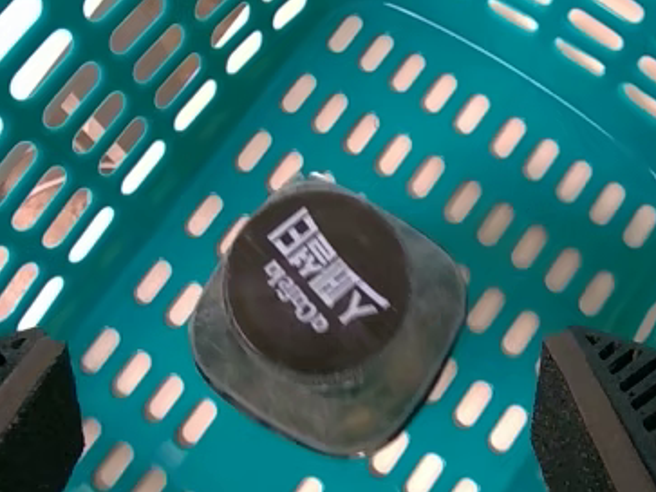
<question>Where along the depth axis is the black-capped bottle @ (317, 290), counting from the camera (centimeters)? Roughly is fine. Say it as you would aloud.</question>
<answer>Fourteen centimetres</answer>
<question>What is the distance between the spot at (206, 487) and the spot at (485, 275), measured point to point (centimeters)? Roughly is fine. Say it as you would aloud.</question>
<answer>Fifteen centimetres</answer>
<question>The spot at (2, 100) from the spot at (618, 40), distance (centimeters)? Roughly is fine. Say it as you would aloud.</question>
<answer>Twenty-two centimetres</answer>
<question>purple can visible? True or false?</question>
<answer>False</answer>
